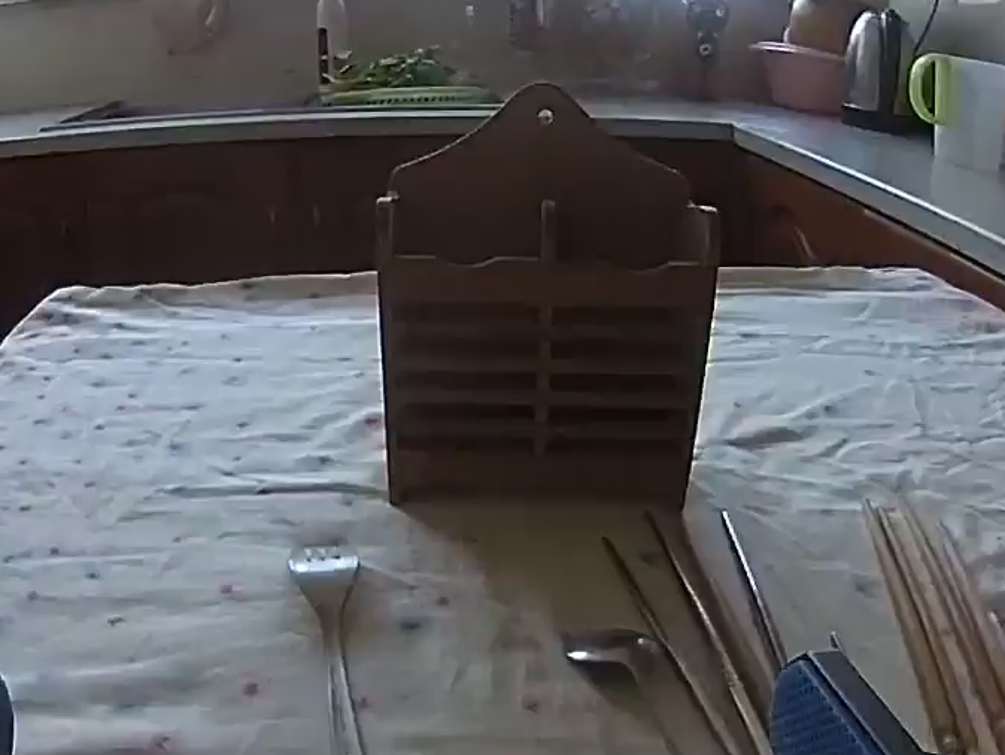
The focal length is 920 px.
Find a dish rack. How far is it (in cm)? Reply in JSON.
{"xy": [549, 267], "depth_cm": 37.4}
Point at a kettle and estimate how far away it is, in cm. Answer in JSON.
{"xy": [873, 51], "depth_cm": 137.2}
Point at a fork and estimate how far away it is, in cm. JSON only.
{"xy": [325, 570], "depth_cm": 35.1}
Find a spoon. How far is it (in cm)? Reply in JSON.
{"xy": [616, 657], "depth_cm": 31.1}
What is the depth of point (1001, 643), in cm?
29.9
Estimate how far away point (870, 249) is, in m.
0.953
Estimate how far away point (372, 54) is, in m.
1.825
